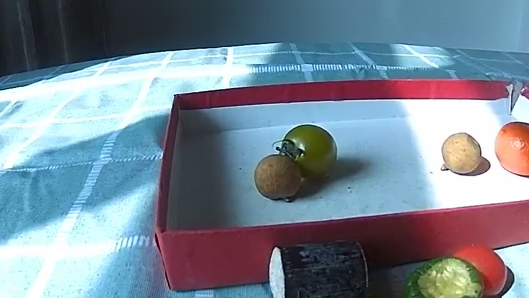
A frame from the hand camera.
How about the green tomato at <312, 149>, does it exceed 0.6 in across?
yes
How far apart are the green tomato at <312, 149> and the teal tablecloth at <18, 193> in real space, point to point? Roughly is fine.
About 8 in.
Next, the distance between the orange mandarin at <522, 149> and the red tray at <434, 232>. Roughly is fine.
They're about 5 in apart.
